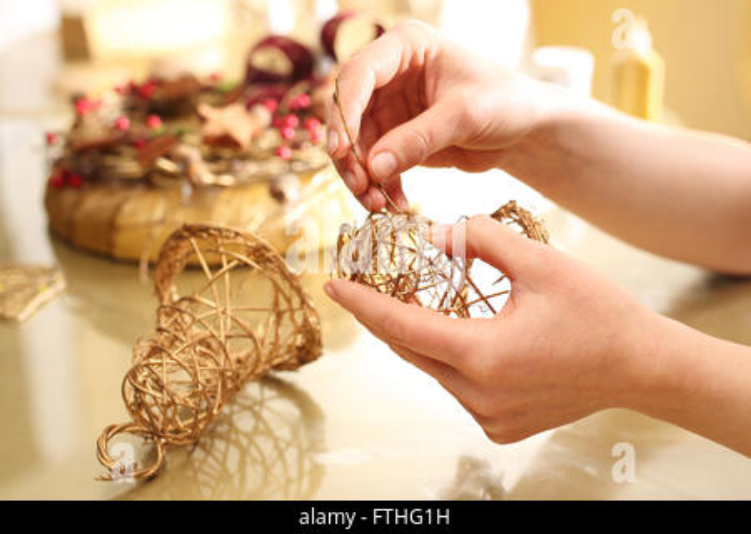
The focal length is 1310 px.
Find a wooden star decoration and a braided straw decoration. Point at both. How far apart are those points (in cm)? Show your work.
Wooden star decoration: at (232, 124), depth ≈ 84.2 cm
Braided straw decoration: at (211, 336), depth ≈ 64.2 cm
Offset across the image ≈ 12.7 cm
Depth offset = 84.2 - 64.2 = 20.0 cm
Straight-line distance = √(offset across the image² + depth offset²) = √(12.7² + 20.0²) = 23.7 cm
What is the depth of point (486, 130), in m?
0.72
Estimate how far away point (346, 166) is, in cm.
65.9
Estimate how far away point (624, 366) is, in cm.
56.4
